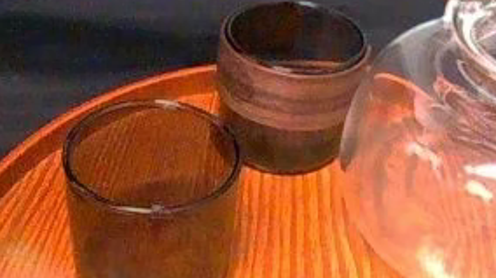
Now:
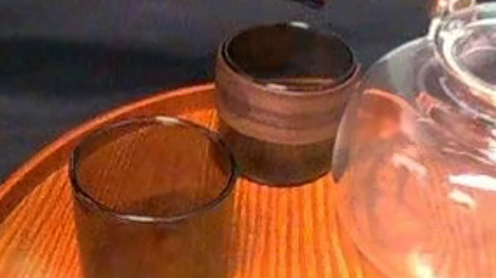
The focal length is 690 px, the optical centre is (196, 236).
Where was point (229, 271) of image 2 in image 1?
[231, 264]
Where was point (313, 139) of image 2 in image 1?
[320, 124]
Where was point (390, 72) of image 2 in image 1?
[404, 55]
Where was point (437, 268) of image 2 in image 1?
[448, 263]
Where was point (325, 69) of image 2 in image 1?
[333, 51]
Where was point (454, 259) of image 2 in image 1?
[466, 254]
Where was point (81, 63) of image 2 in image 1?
[74, 42]
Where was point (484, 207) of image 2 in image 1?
out of view
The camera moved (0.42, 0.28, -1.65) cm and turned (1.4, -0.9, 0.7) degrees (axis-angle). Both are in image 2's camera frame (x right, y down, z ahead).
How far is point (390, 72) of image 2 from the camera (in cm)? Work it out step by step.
Match in image 1: (404, 55)
Lens distortion: small
With the camera's turn undone = (404, 55) rotated by (-1.4, 0.9, -0.7) degrees = (412, 69)
Disparity in x = 412 - 390 = 22 px
Pixels from centre = 412 - 196 = 216 px
Depth = (focal length * move right - pixels from centre * move ahead) / disparity = (690 * 0.42 - 216 * (-1.65)) / 22 = (289.8 - (-356.4)) / 22 = 646.2 / 22 = 29.4 cm
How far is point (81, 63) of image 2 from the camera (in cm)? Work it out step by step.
Match in image 1: (74, 42)
Lens distortion: small
With the camera's turn undone = (74, 42) rotated by (-1.4, 0.9, -0.7) degrees = (84, 62)
Disparity in x = 84 - 81 = 3 px, too small to triangulate
Depth ≈ 45.4 cm
